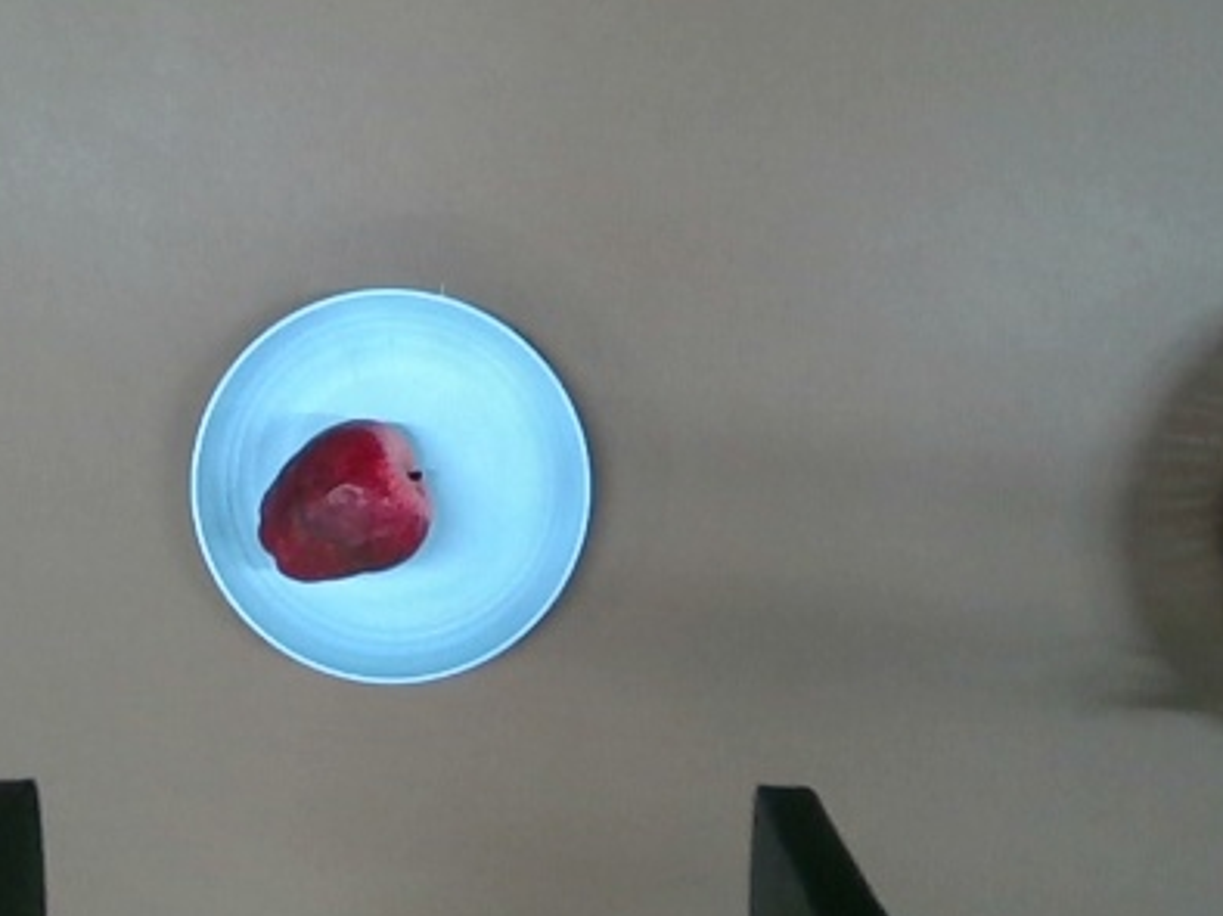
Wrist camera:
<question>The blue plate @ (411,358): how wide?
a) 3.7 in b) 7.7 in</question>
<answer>b)</answer>
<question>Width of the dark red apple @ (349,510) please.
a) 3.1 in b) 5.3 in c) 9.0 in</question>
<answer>a)</answer>
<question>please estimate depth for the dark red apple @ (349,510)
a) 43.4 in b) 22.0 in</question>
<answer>b)</answer>
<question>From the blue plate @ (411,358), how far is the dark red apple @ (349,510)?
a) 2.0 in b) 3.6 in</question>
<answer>b)</answer>
